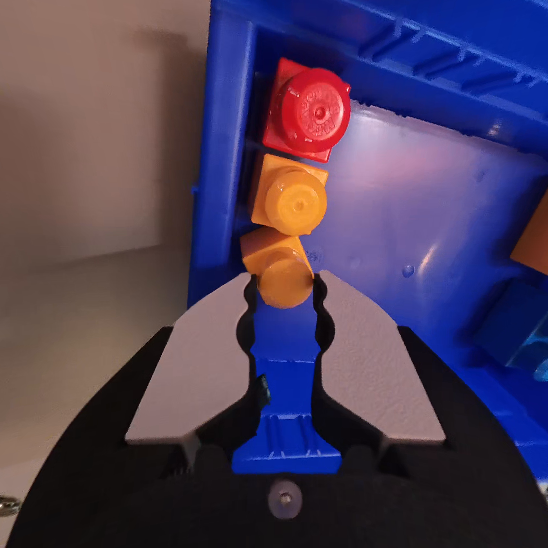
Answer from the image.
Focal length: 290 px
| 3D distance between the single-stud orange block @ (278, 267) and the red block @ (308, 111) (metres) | 0.06 |
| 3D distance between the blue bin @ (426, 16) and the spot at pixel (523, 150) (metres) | 0.15 |
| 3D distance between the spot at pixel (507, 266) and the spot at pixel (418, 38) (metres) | 0.21 |
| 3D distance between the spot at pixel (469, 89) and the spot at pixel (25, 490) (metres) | 0.42 |
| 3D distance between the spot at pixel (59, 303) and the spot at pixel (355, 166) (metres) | 0.20 |
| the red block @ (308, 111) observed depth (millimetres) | 109 |
